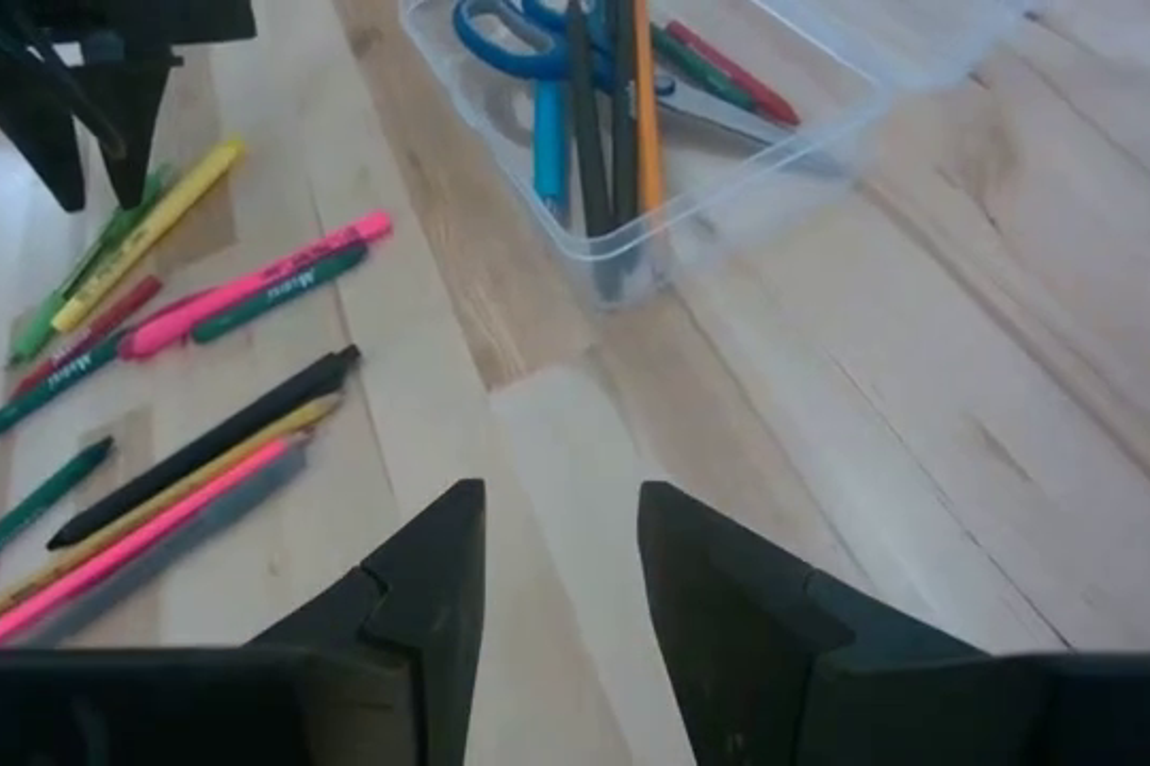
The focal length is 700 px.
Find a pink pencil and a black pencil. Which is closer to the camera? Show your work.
Pink pencil: at (162, 330), depth ≈ 31.2 cm
Black pencil: at (318, 381), depth ≈ 27.4 cm
Depths: 27.4 < 31.2
Closer: black pencil
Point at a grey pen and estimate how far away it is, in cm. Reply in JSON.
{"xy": [228, 509], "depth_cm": 26.2}
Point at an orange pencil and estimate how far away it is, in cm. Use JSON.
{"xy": [650, 139], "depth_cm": 27.2}
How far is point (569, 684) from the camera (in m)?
0.198
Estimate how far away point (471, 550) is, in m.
0.084
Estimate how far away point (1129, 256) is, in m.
0.214
